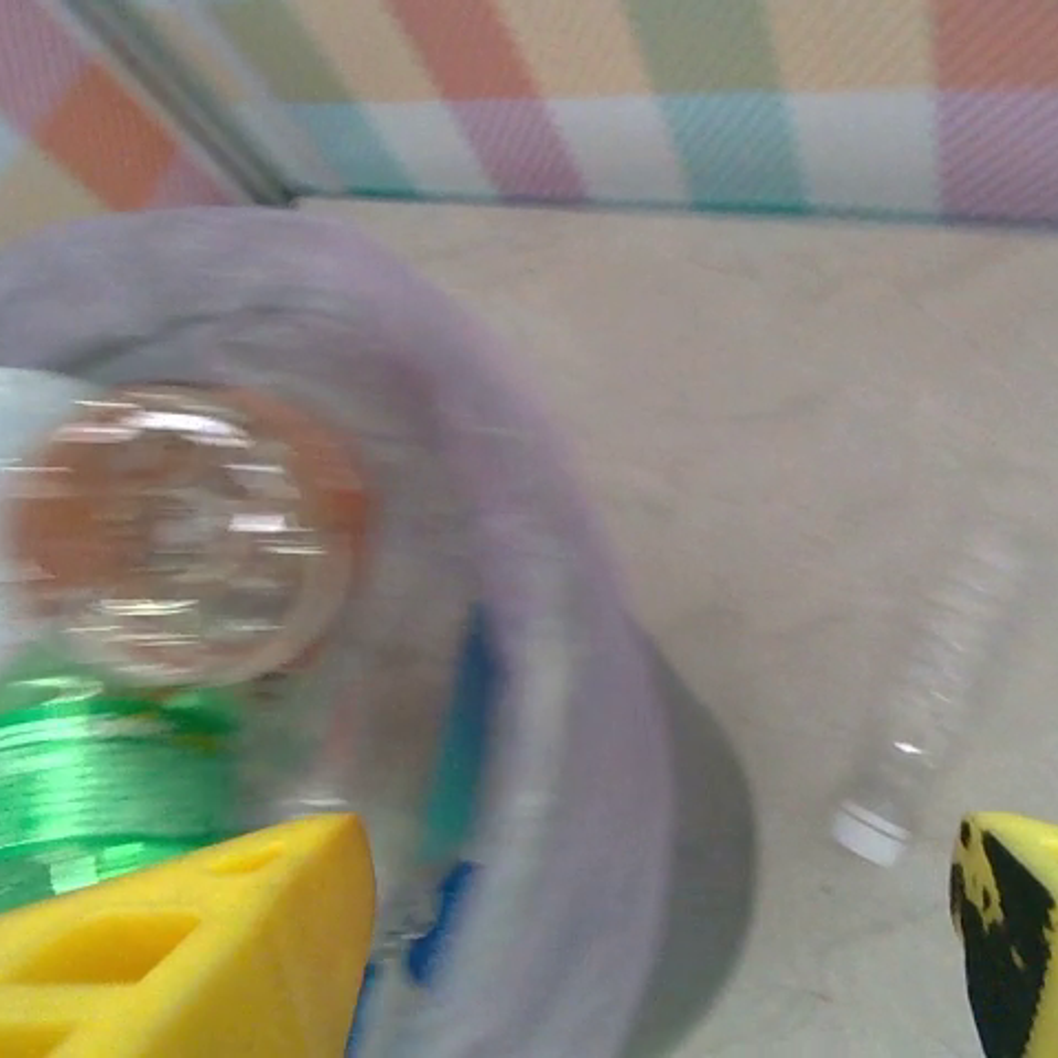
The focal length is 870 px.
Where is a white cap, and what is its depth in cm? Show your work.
Position in the image: (869, 836)
Opposite edges: (836, 818), (900, 852)
Apparent size = sqrt((900 - 836)**2 + (852 - 818)**2) = 72 px
True size ~ 3.0 cm
Depth = focal length * true size / apparent size = 870 * 3.0 / 72 = 36.2 cm
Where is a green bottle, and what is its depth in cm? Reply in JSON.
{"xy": [91, 781], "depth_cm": 17.9}
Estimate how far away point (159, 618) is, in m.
0.167
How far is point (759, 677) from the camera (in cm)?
44.3
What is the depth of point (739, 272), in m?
0.563
